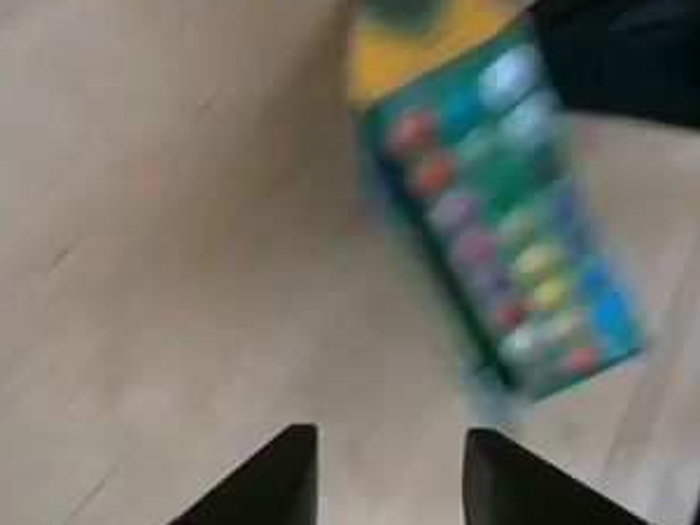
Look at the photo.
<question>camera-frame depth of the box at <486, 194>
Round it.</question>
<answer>13 cm</answer>
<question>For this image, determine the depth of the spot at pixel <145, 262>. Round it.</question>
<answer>15 cm</answer>
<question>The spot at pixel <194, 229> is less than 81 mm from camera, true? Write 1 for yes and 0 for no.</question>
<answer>0</answer>
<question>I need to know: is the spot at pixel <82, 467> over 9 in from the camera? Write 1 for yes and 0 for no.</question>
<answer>0</answer>
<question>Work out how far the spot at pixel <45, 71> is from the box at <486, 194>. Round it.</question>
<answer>8 cm</answer>
